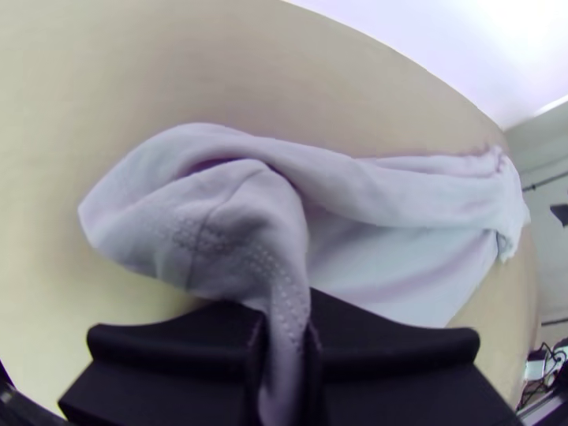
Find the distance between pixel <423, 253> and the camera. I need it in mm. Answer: 202
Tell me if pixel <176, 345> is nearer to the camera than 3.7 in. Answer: Yes
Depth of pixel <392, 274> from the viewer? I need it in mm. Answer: 180
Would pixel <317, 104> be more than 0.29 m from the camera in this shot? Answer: No
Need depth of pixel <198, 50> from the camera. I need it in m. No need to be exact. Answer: 0.15
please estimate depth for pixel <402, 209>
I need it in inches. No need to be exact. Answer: 8
